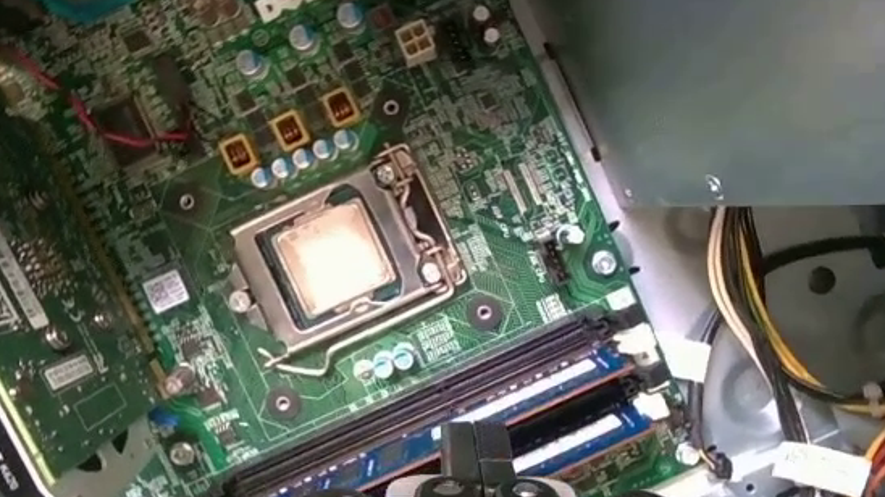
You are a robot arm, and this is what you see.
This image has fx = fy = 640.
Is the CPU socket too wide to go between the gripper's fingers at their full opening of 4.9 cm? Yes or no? Yes.
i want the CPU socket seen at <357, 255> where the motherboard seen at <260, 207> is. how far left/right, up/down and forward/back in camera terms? Left by 3.3 cm, up by 1.6 cm, forward by 0.3 cm.
